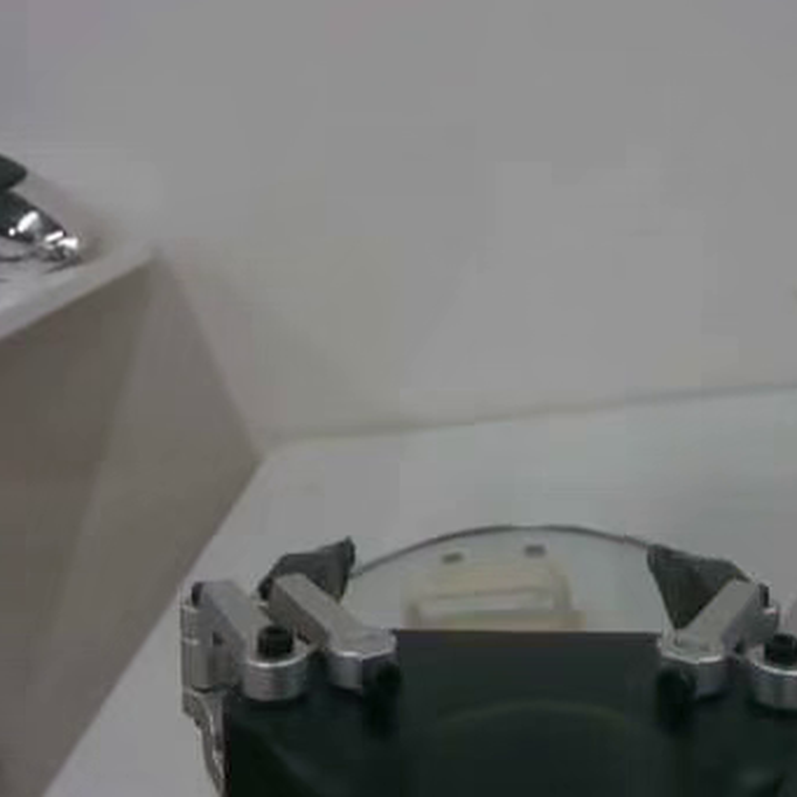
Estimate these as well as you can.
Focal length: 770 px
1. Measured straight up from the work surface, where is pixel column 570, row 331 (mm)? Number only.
71
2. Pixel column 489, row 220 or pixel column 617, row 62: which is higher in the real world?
pixel column 617, row 62
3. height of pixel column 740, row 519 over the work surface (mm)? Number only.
0
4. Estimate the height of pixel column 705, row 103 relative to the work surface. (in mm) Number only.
246
